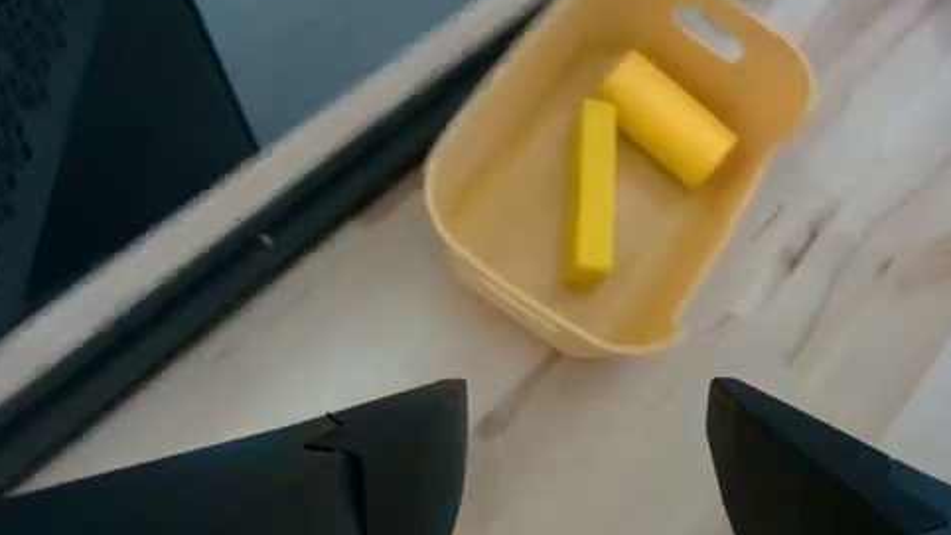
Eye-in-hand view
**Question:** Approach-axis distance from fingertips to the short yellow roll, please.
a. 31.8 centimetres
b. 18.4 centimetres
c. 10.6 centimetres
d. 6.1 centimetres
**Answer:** b

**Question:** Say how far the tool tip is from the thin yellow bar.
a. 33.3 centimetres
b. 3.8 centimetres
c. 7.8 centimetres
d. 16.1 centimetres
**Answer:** d

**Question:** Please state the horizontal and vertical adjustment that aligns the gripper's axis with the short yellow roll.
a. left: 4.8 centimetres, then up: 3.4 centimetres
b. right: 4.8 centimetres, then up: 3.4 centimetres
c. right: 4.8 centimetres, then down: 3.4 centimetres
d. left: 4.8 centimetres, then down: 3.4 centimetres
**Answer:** b

